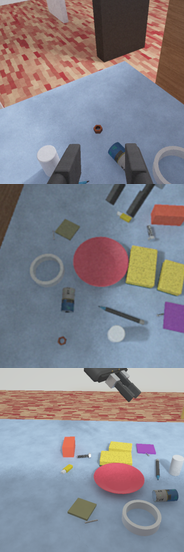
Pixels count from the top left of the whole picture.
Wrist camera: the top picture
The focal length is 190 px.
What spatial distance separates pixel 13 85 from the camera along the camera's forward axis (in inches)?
73.78

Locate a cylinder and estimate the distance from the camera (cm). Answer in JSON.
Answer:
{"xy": [48, 159], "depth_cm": 35.0}

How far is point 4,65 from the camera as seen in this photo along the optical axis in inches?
85.61

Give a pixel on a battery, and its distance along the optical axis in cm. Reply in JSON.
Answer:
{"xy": [118, 154], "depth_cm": 37.5}

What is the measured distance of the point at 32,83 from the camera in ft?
6.152

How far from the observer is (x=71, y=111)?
1.703ft

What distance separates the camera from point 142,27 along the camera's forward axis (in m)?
2.021

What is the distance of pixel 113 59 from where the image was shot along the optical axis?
2071 mm

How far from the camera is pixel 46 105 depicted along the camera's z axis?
1.795 ft

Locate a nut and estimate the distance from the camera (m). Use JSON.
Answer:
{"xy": [96, 127], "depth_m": 0.464}

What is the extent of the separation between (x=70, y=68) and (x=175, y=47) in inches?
56.26

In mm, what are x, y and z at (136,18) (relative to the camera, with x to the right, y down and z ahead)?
(465, -770, 1916)

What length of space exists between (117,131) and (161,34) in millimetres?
2343

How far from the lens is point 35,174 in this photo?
397 mm

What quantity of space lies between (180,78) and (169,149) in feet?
1.460

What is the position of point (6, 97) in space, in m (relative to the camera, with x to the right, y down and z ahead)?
(-0.760, 0.048, 1.753)
